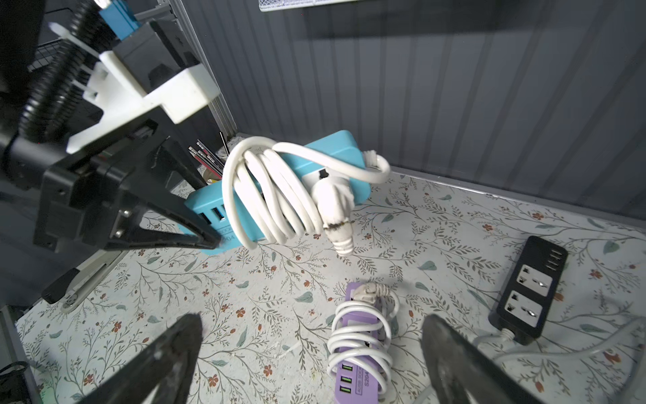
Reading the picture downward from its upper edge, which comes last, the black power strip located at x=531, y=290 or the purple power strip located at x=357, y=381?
The purple power strip.

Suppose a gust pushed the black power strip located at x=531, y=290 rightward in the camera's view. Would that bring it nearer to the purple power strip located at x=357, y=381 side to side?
No.

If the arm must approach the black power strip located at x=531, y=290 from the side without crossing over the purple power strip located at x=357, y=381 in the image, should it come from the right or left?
Right.

